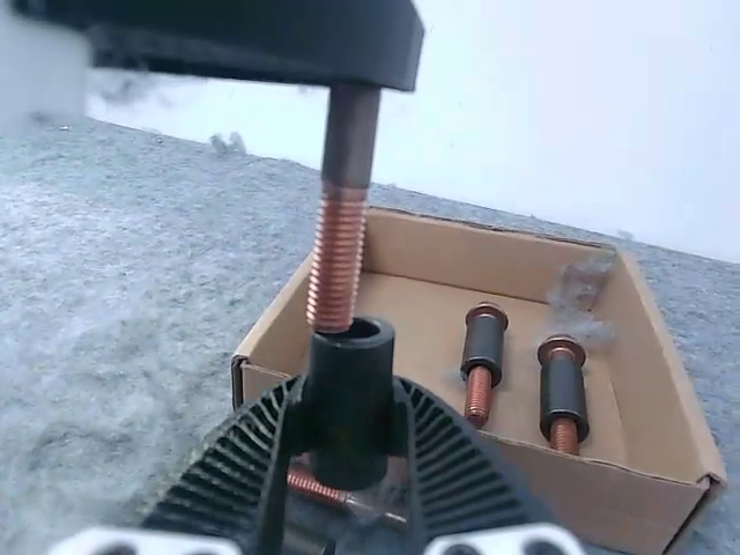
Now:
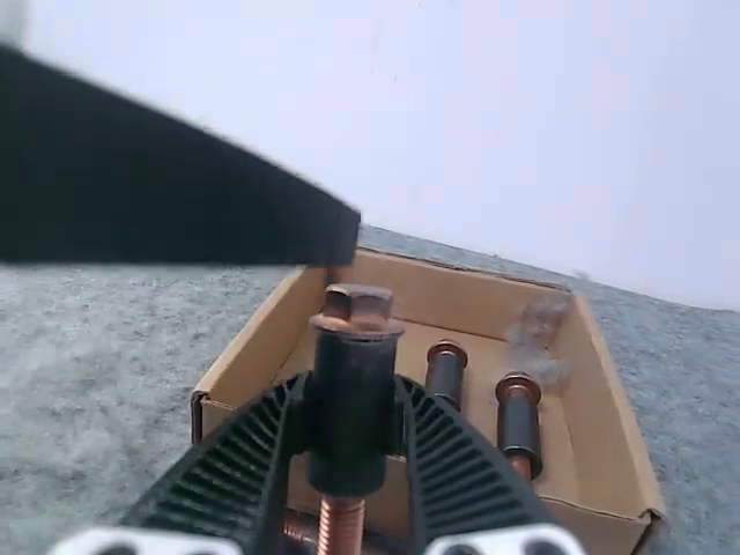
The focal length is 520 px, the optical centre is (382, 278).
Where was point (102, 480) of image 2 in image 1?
[148, 443]
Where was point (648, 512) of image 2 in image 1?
[706, 477]
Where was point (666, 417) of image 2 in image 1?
[718, 380]
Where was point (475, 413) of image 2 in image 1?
[516, 376]
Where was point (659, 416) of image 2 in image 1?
[710, 379]
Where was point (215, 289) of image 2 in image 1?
[249, 256]
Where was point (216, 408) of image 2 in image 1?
[256, 372]
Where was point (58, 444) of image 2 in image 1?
[104, 409]
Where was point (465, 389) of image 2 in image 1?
[506, 352]
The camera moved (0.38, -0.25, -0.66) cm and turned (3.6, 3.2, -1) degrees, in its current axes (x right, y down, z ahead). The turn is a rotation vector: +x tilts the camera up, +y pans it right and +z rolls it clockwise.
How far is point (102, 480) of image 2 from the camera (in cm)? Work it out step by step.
Same point in image 1: (148, 443)
Lens distortion: small
Without the rotation = (148, 443) rotated by (-3.6, -3.2, 1) degrees = (103, 480)
Parallax in x = 103 - 102 = 1 px, too small to triangulate
Depth by eye: about 18.9 cm
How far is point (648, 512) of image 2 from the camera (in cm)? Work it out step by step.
Same point in image 1: (706, 477)
Lens distortion: small
Without the rotation = (706, 477) rotated by (-3.6, -3.2, 1) degrees = (671, 514)
Parallax in x = 671 - 648 = 23 px
Pixels from centre = 671 - 382 = 289 px
Depth = (focal length * move right - pixels from centre * move ahead) / parallax = (520 * 0.38 - 289 * (-0.66)) / 23 = (197.6 - (-190.74)) / 23 = 388.34 / 23 = 16.9 cm
